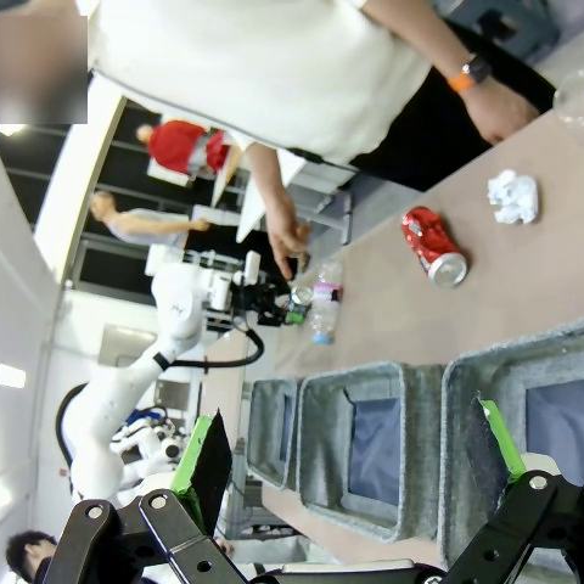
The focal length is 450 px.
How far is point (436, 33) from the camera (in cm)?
49.5
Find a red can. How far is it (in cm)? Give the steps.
Position in the image: (443, 262)
Endpoints: (417, 257), (450, 237)
Apparent span = sqrt((450 - 417)^2 + (257 - 237)^2) = 39 px
True span ≈ 5.0 cm
Depth = focal length * true span / apparent span = 450 * 5.0 / 39 = 57.7 cm
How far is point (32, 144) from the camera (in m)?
4.835
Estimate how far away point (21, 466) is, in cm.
364.9
